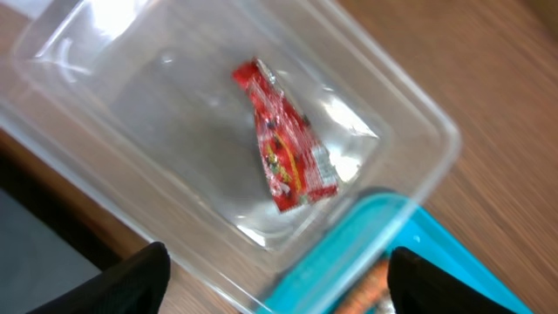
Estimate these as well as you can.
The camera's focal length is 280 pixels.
pointing line of jaws within 9 mm of the red wrapper at <283, 139>
(Y/N)
Answer:
N
What's the move from fingertips to the orange carrot at <364, 296>, per gripper axis?
Answer:
83 mm to the right, 169 mm down, 116 mm forward
Find the depth of the red wrapper at <283, 139>.
Answer:
242 mm
